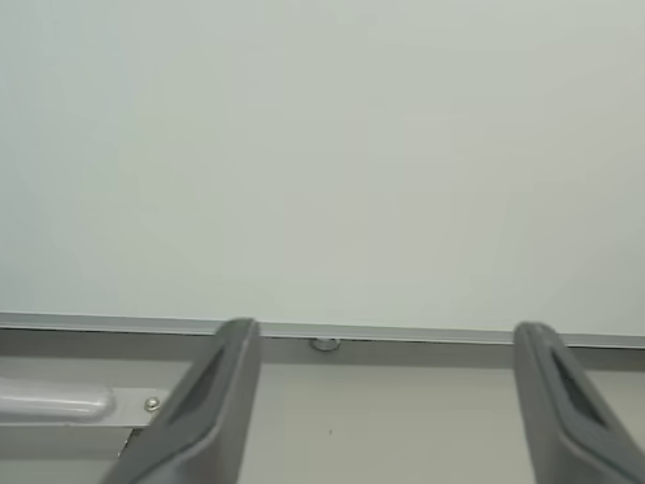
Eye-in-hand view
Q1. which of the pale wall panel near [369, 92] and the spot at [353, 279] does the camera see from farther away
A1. spot at [353, 279]

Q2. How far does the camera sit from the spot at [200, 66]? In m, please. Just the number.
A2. 0.545

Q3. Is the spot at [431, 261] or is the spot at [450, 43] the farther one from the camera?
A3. spot at [431, 261]

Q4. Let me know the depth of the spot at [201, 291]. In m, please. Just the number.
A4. 0.668

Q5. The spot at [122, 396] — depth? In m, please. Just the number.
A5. 0.595

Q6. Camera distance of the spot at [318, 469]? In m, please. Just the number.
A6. 0.635

